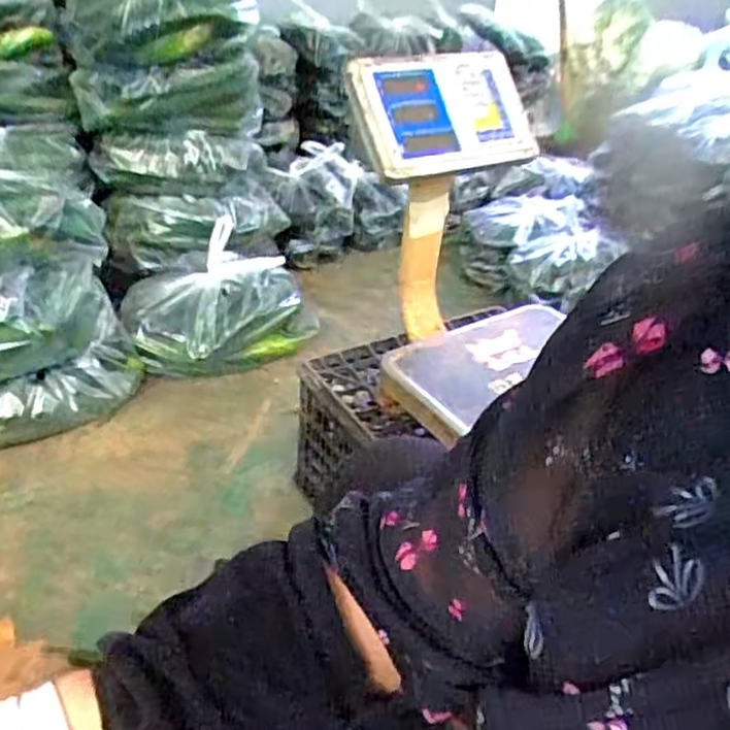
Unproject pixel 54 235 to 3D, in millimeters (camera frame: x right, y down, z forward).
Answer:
(-492, -205, 1170)

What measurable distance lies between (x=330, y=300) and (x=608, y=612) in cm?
144.8

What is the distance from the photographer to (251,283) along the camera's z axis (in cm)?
147.0

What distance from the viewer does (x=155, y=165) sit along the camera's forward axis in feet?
4.83

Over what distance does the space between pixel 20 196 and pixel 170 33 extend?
0.46 meters

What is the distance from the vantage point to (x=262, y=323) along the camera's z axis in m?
1.38

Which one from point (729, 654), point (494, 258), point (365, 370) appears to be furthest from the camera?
point (494, 258)

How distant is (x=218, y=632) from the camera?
382mm

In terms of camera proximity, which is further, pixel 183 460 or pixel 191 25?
pixel 191 25

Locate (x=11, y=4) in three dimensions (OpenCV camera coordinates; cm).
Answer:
(-59.3, -60.6, 124.3)

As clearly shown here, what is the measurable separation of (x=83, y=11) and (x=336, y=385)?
0.86 meters

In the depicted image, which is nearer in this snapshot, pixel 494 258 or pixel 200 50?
pixel 200 50

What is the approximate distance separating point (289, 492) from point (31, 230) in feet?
1.84

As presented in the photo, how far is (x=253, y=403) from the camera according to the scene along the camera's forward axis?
139.9 cm

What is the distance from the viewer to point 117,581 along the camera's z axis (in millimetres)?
1012

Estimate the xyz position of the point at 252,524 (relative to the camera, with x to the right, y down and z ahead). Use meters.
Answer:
(-0.170, 0.240, 1.116)

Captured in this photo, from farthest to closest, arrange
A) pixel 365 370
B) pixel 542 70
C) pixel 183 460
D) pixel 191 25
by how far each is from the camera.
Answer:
pixel 542 70 → pixel 191 25 → pixel 183 460 → pixel 365 370

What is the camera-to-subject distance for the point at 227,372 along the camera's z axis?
1.44m

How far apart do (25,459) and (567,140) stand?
1.95m

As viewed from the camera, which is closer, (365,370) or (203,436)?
(365,370)

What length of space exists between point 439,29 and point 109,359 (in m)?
1.63

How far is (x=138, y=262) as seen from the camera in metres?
1.51

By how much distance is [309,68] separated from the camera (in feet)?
6.65
